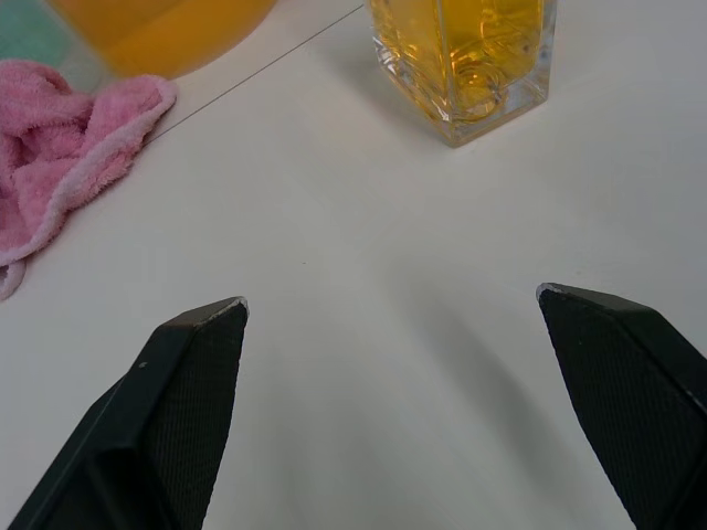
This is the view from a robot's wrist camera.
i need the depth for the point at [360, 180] about 213 millimeters
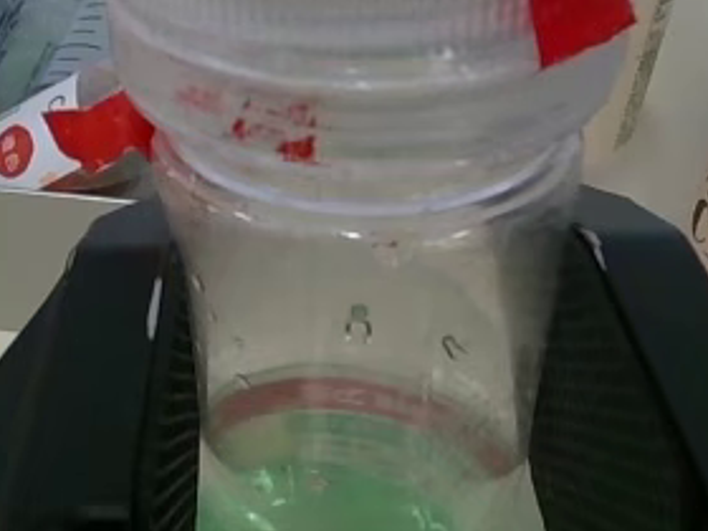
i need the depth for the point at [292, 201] about 67 millimeters
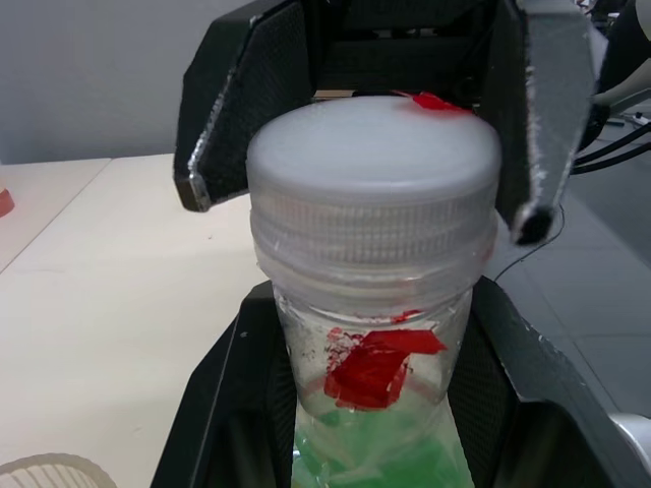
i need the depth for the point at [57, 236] about 424 millimeters
